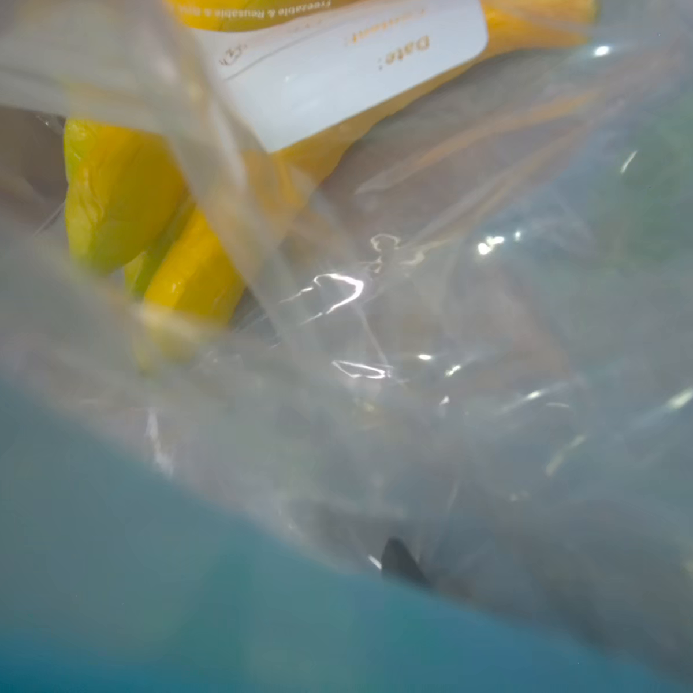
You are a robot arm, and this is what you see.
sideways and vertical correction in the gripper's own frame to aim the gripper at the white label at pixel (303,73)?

Go 0.5 cm to the left and 10.2 cm up.

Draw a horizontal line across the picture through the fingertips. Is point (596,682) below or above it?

In the picture, point (596,682) is below the fingertips.

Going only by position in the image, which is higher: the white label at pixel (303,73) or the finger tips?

The white label at pixel (303,73) is higher in the image.

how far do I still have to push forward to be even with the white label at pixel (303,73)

7.4 cm from the fingertips.

